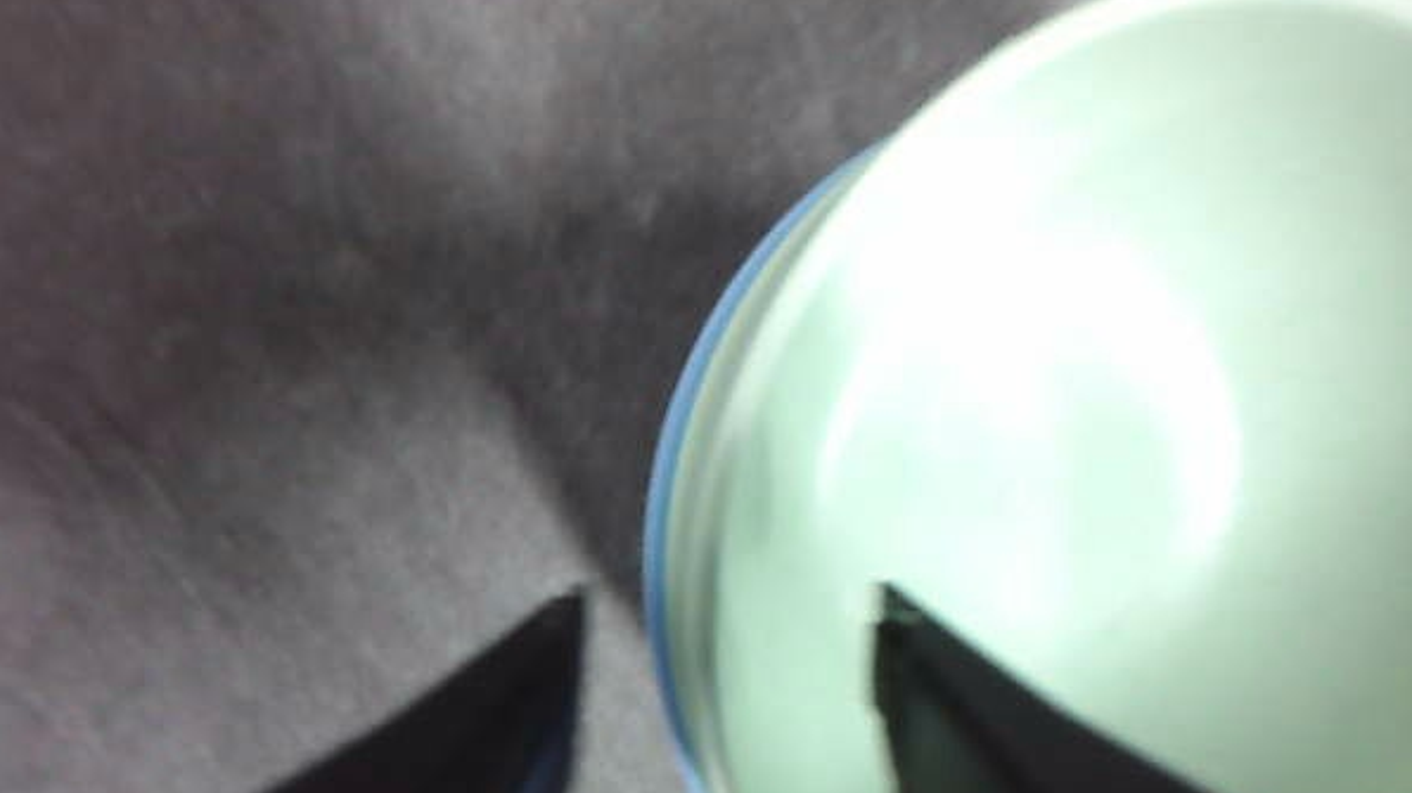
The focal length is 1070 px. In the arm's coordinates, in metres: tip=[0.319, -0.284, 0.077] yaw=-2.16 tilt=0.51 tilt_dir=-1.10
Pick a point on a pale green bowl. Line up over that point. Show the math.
Pale green bowl: at (1105, 368)
Going straight down, the gripper lands at: (700, 607)
Error right in the picture ≈ 0.080 m
Error up in the picture ≈ 0.037 m
Picture right, in the arm's axes = (cos(yaw), sin(yaw)) = (cos(-2.16), sin(-2.16)) = (-0.556, -0.831)
Picture up, in the arm's axes = (-sin(yaw), cos(yaw)) = (0.831, -0.556)
Move = error right × picture right + error up × picture up = 0.080 × (-0.556, -0.831) + 0.037 × (0.831, -0.556) = (-0.014, -0.087) m
Target = tip + move = (0.319, -0.284) + (-0.014, -0.087) = (0.305, -0.371) m
Distance to move = √((-0.014)² + (-0.087)²) = 0.088 m
Lined up before the move (within 0.02 m)? 0.088 ≥ 0.02, so no
